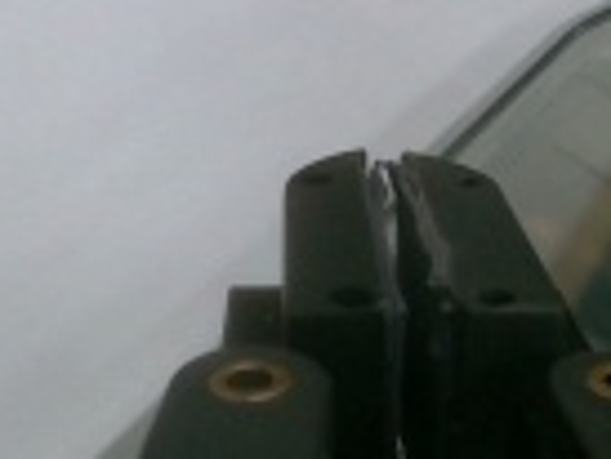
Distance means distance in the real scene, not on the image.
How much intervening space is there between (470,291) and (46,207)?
188 mm

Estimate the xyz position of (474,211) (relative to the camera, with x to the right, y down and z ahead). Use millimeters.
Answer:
(19, -2, 106)

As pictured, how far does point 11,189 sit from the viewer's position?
0.259 m

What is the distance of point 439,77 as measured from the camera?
0.330m

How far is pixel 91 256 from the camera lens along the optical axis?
0.818 ft

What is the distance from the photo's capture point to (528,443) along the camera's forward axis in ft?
0.275

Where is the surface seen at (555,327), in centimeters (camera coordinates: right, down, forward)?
(2.2, 0.9, 8.5)

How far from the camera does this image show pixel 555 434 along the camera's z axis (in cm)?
7.6

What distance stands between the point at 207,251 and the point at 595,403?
18.9 cm

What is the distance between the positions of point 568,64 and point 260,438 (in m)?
0.302

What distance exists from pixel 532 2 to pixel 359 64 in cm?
9.0

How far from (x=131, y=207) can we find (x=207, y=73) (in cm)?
6.1

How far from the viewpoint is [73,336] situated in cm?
23.3

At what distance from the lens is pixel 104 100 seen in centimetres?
28.7

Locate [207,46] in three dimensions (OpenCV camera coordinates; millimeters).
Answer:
(-30, -57, 312)

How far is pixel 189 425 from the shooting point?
0.074 metres

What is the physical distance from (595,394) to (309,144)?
0.220m

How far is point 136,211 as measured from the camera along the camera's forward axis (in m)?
0.262
